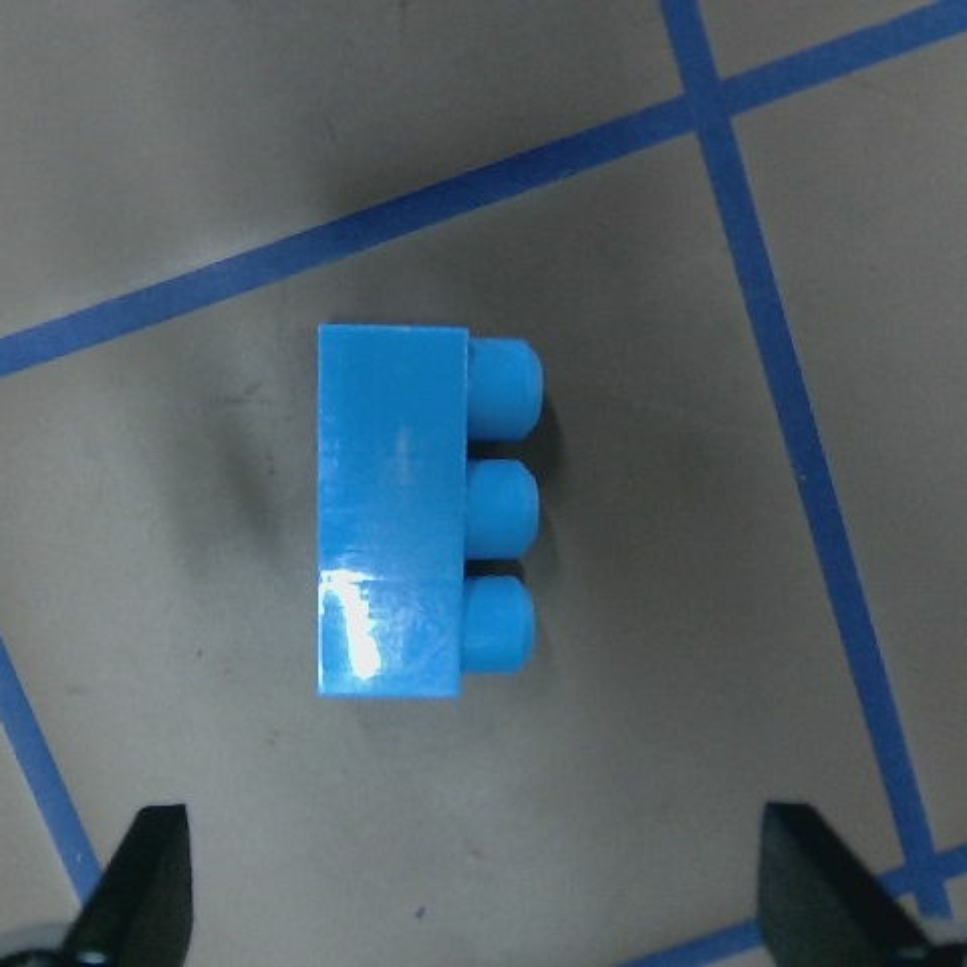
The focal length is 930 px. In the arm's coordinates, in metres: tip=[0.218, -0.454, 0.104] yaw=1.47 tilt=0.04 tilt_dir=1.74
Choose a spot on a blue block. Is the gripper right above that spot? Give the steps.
Blue block: at (409, 508)
Where the gripper would land: (448, 681)
Error right in the picture ~ -0.009 m
Error up in the picture ~ 0.045 m
Picture right, in the arm's axes = (cos(yaw), sin(yaw)) = (cos(1.47), sin(1.47)) = (0.101, 0.995)
Picture up, in the arm's axes = (-sin(yaw), cos(yaw)) = (-0.995, 0.101)
Move = error right * picture right + error up * picture up = -0.009 * (0.101, 0.995) + 0.045 * (-0.995, 0.101) = (-0.046, -0.004) m
Target = tip + move = (0.218, -0.454) + (-0.046, -0.004) = (0.172, -0.458) m
Length of the move = sqrt((-0.046)**2 + (-0.004)**2) = 0.046 m
Lined up (within 0.02 m)? 0.046 >= 0.02, so no
